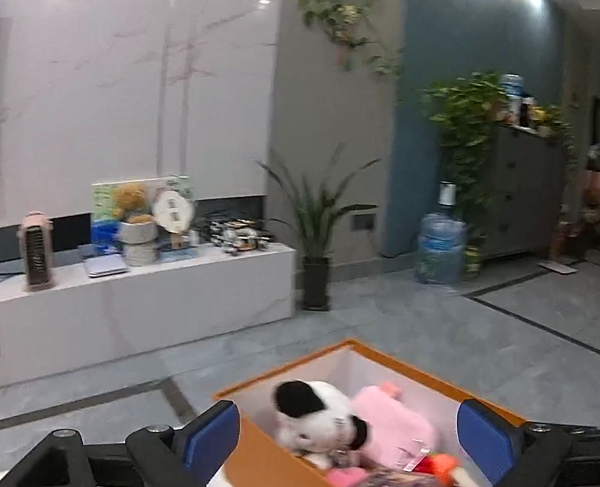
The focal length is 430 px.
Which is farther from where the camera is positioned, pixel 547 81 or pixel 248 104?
pixel 547 81

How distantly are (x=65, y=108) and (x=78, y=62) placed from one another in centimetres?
17.6

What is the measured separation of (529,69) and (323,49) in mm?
1956

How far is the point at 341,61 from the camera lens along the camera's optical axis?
1.98 meters

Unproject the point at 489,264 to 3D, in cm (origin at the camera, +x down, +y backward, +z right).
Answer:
(12.2, -278.6, 131.5)

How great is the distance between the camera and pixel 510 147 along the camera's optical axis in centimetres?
237.9

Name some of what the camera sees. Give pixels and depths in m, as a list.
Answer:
- box [285, 474]: 0.329 m
- panda plush [314, 410]: 0.378 m

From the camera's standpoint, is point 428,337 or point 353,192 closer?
point 428,337

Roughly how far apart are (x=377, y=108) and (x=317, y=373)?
75.32 inches

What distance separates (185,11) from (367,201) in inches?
53.15

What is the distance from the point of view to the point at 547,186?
2778 millimetres

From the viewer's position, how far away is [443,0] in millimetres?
2212

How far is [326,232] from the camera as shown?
1900 mm

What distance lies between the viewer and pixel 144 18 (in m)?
1.43

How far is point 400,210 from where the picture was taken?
2.43 metres

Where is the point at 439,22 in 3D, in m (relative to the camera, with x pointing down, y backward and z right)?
(-1.359, -2.242, 0.783)

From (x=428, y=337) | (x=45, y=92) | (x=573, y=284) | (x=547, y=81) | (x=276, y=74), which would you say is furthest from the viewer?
(x=547, y=81)

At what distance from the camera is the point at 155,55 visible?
1496mm
